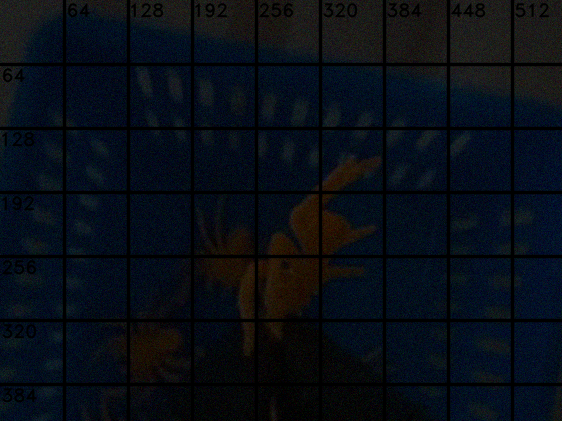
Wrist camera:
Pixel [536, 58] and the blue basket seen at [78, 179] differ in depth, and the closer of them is the blue basket seen at [78, 179].
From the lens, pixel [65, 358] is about 7.1 in away.
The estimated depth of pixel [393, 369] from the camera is 7.6 in.
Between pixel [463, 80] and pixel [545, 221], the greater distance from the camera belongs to pixel [463, 80].
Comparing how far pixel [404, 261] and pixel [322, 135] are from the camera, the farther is pixel [404, 261].
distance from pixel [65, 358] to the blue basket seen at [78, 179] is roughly 1.9 in
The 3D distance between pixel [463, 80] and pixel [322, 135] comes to 2.3 in.
